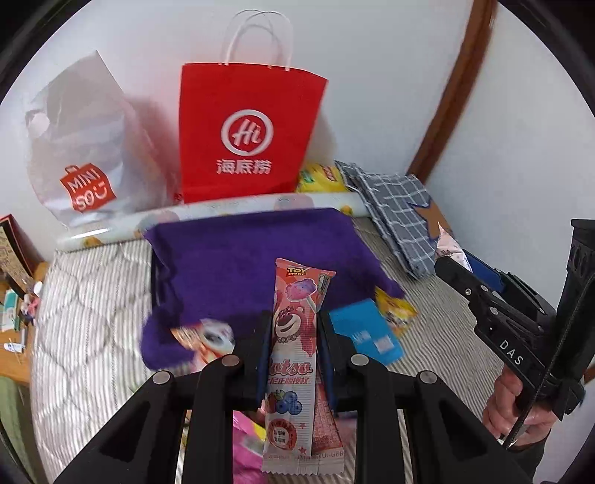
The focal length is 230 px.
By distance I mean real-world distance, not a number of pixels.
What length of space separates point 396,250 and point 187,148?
1.406 feet

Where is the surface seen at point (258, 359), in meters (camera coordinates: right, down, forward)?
(-0.013, 0.036, 0.077)

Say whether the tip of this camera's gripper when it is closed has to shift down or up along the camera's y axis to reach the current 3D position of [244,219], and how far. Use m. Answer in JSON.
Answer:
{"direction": "up", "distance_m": 0.100}

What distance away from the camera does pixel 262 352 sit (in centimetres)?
8.2

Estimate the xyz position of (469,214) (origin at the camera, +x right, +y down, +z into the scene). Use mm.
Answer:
(517, -131, 515)

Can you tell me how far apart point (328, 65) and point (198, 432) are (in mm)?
548

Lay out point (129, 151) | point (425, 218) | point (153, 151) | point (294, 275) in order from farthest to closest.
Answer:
point (425, 218)
point (153, 151)
point (129, 151)
point (294, 275)

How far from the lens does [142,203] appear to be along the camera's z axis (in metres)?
0.320

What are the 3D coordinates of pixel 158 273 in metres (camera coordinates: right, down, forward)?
(-0.185, 0.019, 0.276)

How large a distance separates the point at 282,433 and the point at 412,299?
374 millimetres

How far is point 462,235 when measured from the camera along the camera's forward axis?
0.550 metres

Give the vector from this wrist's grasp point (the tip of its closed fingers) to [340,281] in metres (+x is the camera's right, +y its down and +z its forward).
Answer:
(0.074, 0.001, 0.225)

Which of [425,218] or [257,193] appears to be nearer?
[257,193]

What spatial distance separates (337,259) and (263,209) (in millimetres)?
153

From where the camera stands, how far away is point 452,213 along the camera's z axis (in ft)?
1.884

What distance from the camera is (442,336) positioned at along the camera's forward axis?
0.326m

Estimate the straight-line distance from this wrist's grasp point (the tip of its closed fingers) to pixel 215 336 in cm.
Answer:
8.8

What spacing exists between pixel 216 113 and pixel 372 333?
0.373 metres

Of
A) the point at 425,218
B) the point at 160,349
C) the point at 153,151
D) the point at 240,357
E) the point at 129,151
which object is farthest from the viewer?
the point at 425,218

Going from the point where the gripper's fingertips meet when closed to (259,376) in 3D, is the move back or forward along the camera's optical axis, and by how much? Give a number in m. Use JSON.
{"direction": "back", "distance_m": 0.061}

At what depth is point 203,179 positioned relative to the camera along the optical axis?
0.369m

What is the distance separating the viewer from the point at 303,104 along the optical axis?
310 mm

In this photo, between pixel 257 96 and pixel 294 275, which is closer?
pixel 294 275

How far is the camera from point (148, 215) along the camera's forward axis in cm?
31.1

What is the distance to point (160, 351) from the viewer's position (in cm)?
19.7

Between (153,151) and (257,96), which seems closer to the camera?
(257,96)

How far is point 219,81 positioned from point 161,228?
0.240 meters
